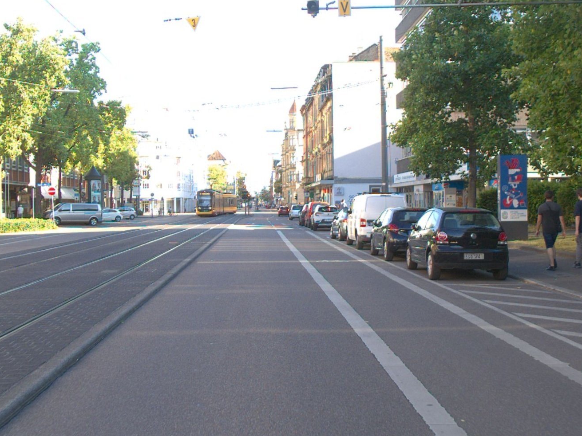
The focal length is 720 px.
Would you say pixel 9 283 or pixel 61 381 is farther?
pixel 9 283

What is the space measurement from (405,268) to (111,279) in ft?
23.7

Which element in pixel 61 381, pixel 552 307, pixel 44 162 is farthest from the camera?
pixel 44 162

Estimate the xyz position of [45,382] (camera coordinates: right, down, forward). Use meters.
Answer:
(-2.16, 1.38, 6.29)

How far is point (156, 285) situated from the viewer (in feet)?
44.9

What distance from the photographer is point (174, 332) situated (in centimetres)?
918

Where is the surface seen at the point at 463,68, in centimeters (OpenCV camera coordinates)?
(707, -585, 2951)

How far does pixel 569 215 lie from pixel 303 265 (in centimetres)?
657

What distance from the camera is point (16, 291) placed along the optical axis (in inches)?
528

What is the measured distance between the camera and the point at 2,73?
177 ft

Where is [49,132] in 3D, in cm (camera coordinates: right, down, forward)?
(-2168, -729, 6385)

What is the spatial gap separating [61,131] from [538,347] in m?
60.2

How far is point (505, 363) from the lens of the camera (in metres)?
7.44

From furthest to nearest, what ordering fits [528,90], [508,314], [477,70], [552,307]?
[477,70], [528,90], [552,307], [508,314]

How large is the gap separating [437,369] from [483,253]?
316 inches

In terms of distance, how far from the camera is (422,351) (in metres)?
8.00

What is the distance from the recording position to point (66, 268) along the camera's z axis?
18.0m

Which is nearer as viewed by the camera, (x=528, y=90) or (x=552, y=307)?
(x=552, y=307)

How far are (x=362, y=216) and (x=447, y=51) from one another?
917 centimetres

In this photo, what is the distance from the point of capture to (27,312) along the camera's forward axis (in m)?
10.7

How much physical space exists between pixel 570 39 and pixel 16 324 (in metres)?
14.9

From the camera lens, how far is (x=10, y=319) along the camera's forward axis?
33.0ft

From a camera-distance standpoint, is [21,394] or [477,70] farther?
[477,70]
